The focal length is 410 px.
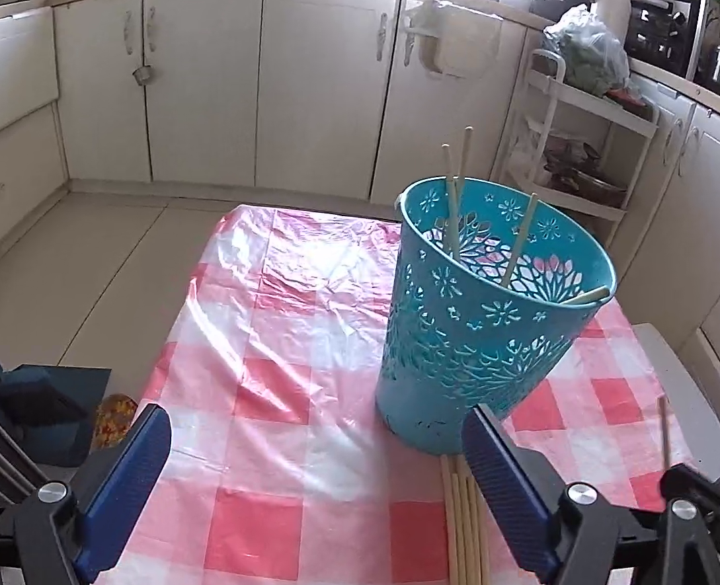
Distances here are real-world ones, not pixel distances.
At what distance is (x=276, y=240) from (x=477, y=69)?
0.798m

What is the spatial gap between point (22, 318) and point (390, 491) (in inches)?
40.47

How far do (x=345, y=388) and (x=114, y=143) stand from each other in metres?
1.278

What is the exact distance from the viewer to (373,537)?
0.218 meters

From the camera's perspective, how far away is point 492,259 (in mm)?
287

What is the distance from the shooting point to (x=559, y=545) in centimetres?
6.1

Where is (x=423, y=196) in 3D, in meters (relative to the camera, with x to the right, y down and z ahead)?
(0.040, -0.059, 0.247)

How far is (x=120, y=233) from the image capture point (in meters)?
1.100

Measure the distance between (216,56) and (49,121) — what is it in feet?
2.080

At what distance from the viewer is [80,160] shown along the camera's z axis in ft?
3.751

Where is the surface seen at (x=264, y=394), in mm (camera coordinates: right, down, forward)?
(-69, 76, 287)

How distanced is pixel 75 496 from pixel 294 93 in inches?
46.27

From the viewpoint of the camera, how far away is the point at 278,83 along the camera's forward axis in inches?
40.75

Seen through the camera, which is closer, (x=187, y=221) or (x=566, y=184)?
(x=566, y=184)

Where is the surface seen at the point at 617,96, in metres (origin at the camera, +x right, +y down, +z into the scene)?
(0.662, -0.486, 0.782)

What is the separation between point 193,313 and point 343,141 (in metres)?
0.953

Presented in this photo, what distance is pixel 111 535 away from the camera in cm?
6.4

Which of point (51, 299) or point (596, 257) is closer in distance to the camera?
point (596, 257)

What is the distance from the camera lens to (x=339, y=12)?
2.967 feet

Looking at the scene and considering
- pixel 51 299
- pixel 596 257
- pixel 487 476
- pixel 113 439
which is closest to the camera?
pixel 487 476

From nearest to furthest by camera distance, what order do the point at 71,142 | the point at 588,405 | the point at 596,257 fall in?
the point at 596,257
the point at 588,405
the point at 71,142

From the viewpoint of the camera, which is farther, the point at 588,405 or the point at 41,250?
the point at 41,250

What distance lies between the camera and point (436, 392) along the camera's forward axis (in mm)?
229
